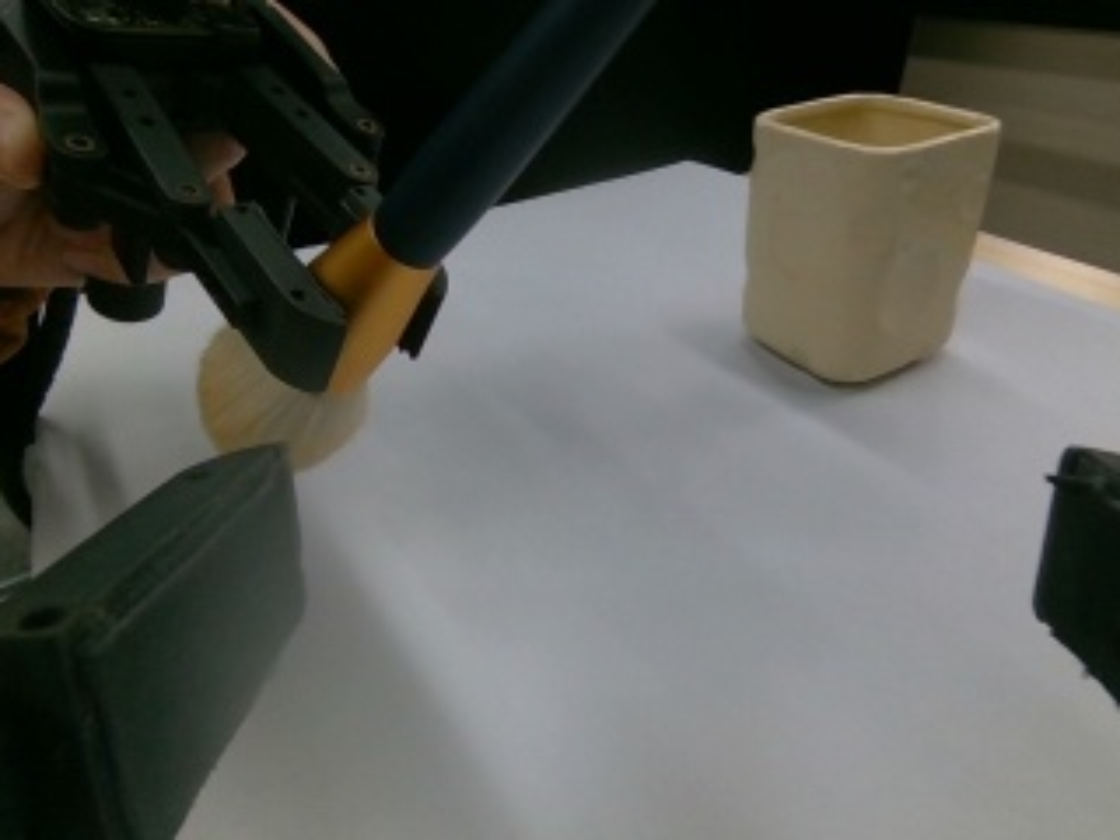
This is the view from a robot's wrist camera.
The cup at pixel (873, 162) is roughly 9.4 cm across.
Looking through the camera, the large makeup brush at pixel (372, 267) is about 15.6 cm away.
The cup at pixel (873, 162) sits 28.6 cm from the camera.
